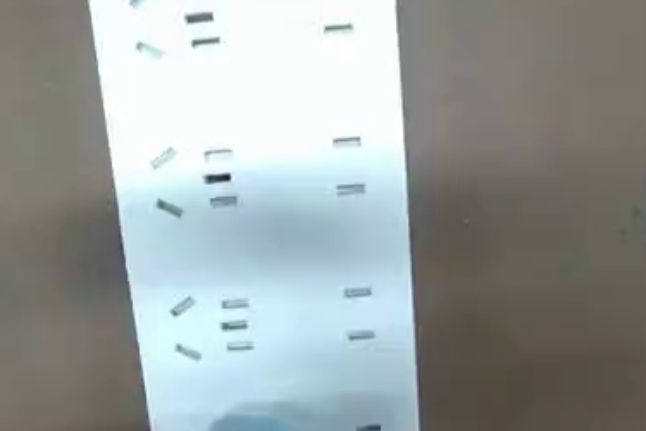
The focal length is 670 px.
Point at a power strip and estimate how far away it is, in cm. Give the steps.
Position in the image: (243, 7)
Endpoints: (120, 212), (405, 196)
Span in pixels = sqrt((405 - 120)^2 + (212 - 196)^2) = 285 px
Real span ≈ 7.9 cm
Distance from the camera = focal length * real span / span in pixels = 670 * 7.9 / 285 = 18.6 cm
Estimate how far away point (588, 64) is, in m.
0.196
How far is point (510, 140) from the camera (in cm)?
20.1
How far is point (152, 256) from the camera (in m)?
0.188
